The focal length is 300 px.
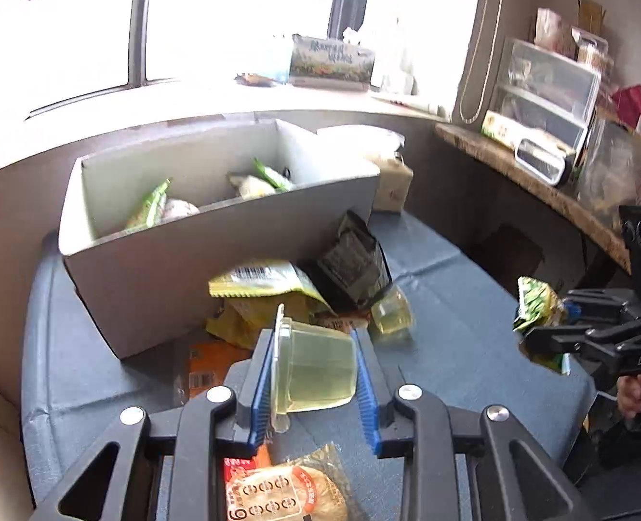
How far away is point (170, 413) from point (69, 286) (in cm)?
31.2

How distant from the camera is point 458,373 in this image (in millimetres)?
255

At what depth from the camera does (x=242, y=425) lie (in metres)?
0.07

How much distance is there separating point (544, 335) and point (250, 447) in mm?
189

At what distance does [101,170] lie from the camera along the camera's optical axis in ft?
0.91

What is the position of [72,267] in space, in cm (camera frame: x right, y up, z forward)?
(-16.0, -0.4, 14.2)

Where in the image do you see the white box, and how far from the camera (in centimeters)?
[137,284], 18.4 centimeters

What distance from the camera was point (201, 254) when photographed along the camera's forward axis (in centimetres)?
20.9

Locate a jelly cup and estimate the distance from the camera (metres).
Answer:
[317, 368], 0.101 metres

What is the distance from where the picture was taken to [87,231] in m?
0.24

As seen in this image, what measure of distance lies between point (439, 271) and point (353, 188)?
183mm

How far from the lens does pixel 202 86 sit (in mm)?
615

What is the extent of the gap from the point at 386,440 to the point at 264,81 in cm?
80.3

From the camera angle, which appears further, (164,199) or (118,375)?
(164,199)

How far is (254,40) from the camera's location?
797 mm

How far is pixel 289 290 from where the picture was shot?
20.7cm

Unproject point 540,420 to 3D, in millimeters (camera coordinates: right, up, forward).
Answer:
(231, -166, 210)

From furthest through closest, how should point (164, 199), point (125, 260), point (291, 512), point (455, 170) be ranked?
point (455, 170) > point (164, 199) > point (125, 260) > point (291, 512)

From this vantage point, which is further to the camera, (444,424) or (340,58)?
(340,58)
